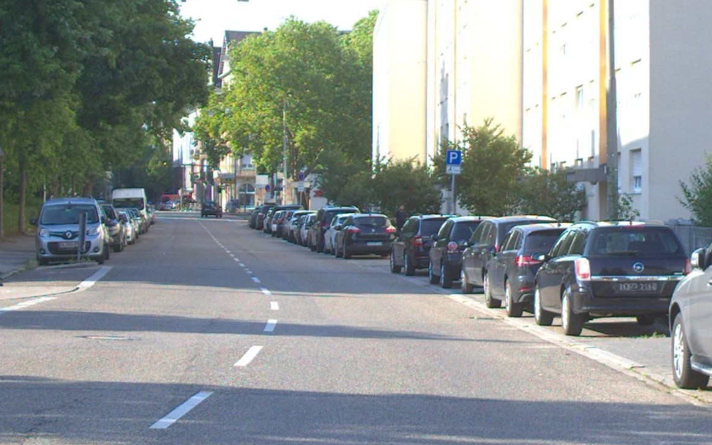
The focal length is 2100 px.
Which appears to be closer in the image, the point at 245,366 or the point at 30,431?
the point at 30,431

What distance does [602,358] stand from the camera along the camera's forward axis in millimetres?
23857

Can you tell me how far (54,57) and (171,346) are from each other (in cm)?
2191

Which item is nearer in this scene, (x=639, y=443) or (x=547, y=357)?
(x=639, y=443)

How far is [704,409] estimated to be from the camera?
1763 cm

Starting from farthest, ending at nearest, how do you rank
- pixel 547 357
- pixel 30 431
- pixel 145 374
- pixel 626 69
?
pixel 626 69, pixel 547 357, pixel 145 374, pixel 30 431

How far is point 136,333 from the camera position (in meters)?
25.3

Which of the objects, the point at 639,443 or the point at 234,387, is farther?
the point at 234,387

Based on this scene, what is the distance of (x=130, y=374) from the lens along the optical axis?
19.4m

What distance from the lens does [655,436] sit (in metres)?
15.2

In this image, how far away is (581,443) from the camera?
1458 cm

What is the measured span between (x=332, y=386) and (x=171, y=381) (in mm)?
1450

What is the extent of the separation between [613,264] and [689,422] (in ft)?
34.8

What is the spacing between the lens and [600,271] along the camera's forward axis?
26883 mm

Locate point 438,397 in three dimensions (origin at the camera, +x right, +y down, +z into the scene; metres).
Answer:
(0.71, 1.49, 17.97)

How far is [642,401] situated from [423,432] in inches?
146

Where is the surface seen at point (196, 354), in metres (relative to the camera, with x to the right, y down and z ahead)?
(-1.68, 1.38, 22.18)

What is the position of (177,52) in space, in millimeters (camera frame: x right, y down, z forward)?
(-5799, -5507, 68404)

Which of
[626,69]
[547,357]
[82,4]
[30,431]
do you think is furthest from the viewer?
[626,69]

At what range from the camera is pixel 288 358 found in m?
21.9

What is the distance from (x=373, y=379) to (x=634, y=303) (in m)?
7.91

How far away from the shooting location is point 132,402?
16.7m

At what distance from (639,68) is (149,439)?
5545 centimetres
